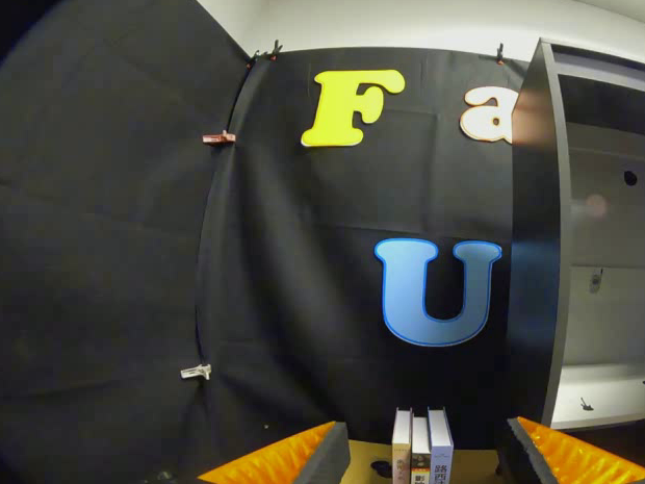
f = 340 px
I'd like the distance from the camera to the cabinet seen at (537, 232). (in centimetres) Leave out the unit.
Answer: 40.4
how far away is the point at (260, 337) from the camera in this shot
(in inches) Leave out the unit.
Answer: 34.3
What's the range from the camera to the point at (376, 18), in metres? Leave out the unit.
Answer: 1.012
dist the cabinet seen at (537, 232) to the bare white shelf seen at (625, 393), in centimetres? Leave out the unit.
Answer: 34.5
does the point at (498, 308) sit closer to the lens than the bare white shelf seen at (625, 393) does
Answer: no
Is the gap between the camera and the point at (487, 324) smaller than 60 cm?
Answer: no
